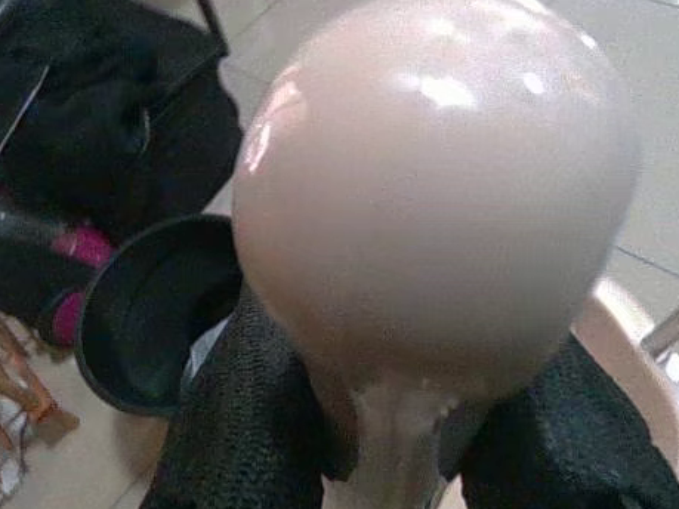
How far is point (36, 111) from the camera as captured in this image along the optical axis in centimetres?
74.4

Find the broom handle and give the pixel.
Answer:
(434, 207)

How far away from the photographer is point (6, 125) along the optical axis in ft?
2.413

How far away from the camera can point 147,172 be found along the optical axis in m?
0.846

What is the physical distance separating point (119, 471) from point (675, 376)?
0.664 m

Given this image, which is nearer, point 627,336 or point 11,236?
point 627,336

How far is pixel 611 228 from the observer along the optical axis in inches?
2.47

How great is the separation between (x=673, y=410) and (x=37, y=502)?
2.473 feet

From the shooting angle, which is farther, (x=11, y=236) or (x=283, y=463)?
(x=11, y=236)

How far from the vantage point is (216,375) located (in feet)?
0.214

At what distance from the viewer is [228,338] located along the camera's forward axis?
0.229 feet

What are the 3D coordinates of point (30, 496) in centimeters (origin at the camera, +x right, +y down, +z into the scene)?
(-40.6, 31.7, 80.0)

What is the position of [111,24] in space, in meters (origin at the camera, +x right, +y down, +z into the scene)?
(-0.371, -0.374, 0.958)

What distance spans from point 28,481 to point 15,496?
2.2cm

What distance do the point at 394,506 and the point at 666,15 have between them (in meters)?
1.199

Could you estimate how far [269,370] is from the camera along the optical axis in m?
0.064

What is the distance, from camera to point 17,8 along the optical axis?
99.9 centimetres

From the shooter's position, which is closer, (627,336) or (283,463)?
(283,463)
